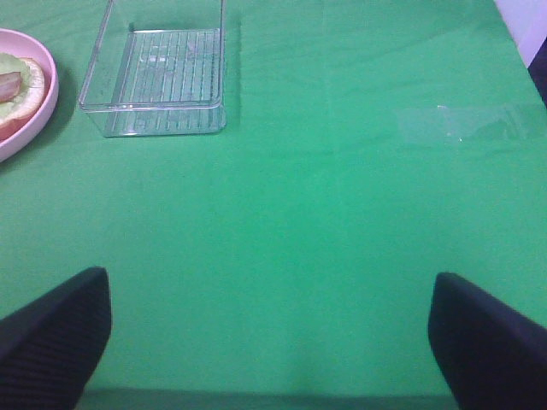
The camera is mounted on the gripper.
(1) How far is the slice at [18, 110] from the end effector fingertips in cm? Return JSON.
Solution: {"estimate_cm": 40.8}
